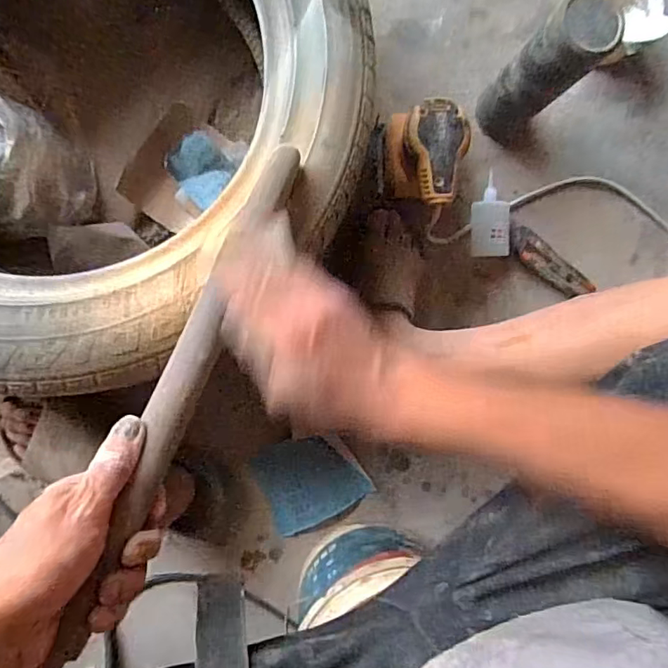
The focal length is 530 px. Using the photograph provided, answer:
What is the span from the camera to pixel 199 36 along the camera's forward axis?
24.77 inches

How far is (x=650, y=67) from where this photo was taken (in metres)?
0.707

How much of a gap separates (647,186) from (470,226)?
0.278 meters

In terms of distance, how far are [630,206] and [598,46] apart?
27.8cm

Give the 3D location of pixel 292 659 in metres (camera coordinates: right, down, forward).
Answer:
(-0.026, 0.203, 0.331)

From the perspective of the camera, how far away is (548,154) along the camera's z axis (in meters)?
0.708

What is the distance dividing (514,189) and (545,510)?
1.555 feet

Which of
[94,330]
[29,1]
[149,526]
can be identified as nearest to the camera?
[149,526]

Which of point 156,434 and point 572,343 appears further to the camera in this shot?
point 572,343

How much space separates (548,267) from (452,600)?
18.30 inches

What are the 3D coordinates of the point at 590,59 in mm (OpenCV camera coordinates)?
(252, -269, 509)

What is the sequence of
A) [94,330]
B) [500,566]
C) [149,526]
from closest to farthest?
[149,526]
[500,566]
[94,330]

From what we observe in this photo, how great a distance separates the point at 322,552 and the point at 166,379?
0.367 m

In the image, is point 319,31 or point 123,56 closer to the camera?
point 319,31

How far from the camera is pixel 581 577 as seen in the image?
355mm

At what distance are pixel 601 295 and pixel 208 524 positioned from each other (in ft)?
1.666

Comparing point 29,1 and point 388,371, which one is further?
point 29,1

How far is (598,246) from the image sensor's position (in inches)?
28.54

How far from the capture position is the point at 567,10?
49.2cm

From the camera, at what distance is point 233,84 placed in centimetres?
65.2

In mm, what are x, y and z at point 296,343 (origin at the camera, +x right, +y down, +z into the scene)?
(-25, 7, 354)

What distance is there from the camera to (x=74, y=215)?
59.6 cm

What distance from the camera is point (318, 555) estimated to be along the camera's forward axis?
0.626m
